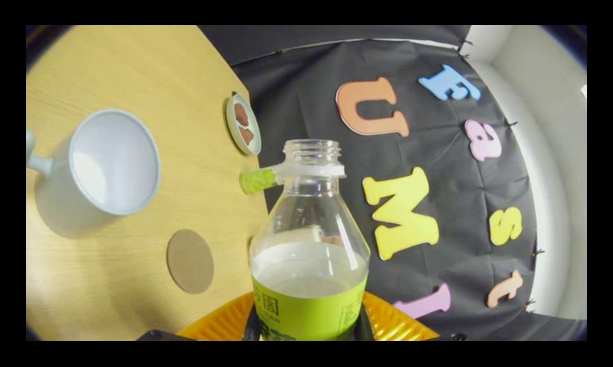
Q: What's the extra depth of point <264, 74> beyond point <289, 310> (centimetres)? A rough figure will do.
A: About 79 centimetres
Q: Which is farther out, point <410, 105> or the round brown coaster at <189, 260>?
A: Point <410, 105>
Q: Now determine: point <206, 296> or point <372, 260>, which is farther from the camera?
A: Point <372, 260>
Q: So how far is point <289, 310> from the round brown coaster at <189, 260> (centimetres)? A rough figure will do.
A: About 27 centimetres
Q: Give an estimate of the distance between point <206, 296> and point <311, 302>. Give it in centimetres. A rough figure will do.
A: About 30 centimetres
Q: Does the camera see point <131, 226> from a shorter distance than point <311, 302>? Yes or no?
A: No
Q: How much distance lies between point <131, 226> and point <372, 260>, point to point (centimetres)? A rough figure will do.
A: About 75 centimetres
